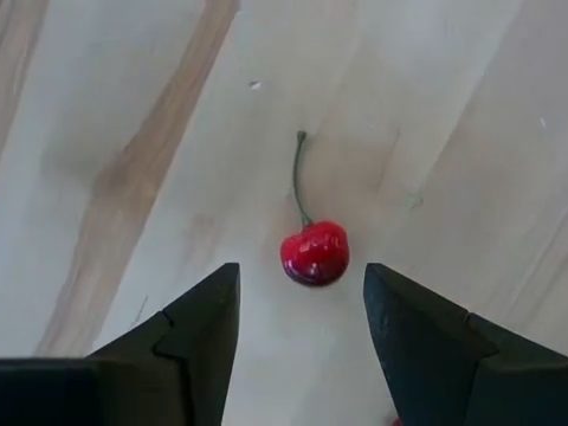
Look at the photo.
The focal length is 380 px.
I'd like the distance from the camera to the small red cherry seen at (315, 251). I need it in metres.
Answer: Maybe 0.135 metres.
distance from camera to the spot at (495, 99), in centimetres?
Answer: The spot at (495, 99) sits about 14.9 centimetres away.
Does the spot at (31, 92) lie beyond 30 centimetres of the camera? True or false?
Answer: False
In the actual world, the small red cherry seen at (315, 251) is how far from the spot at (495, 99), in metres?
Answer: Close to 0.092 metres.
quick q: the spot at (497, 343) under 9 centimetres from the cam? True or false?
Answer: True
